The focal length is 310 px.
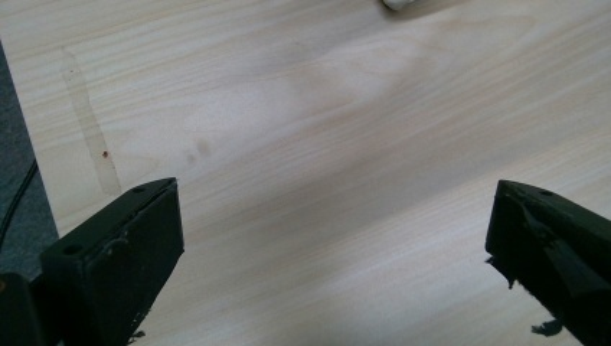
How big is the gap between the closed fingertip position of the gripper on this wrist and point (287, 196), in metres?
0.061

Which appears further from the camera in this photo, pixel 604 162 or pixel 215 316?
pixel 604 162

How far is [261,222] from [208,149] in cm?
5.0

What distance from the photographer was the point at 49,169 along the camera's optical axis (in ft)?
0.544

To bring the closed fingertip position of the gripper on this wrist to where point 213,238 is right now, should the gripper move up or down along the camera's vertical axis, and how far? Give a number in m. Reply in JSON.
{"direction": "down", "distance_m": 0.027}

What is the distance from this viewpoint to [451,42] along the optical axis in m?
0.191

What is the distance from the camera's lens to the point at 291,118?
17.8 cm

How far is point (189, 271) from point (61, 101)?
118 millimetres

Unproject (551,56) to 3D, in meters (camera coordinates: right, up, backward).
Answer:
(0.153, 0.072, -0.193)

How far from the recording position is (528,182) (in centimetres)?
18.1

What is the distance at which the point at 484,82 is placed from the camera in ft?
0.617

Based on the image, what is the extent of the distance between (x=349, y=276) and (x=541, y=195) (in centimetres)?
10.8

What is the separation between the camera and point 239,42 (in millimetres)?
183

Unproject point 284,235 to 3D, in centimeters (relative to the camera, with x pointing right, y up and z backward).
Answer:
(-1.1, -3.3, -16.8)

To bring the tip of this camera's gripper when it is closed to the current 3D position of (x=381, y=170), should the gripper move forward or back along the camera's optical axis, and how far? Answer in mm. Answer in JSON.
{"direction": "forward", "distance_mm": 63}

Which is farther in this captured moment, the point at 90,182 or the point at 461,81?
the point at 461,81

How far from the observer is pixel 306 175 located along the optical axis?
17.3cm

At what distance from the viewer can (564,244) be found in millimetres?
67

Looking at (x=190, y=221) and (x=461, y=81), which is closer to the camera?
(x=190, y=221)

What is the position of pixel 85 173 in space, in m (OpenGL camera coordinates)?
(-0.118, 0.000, -0.167)

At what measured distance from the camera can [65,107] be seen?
0.171m

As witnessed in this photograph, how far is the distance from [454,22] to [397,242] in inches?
5.53

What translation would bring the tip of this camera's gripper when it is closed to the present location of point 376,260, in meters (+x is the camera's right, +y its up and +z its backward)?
(0.029, -0.039, -0.055)

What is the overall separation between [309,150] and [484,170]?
0.336 ft

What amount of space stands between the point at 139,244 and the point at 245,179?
0.328 ft
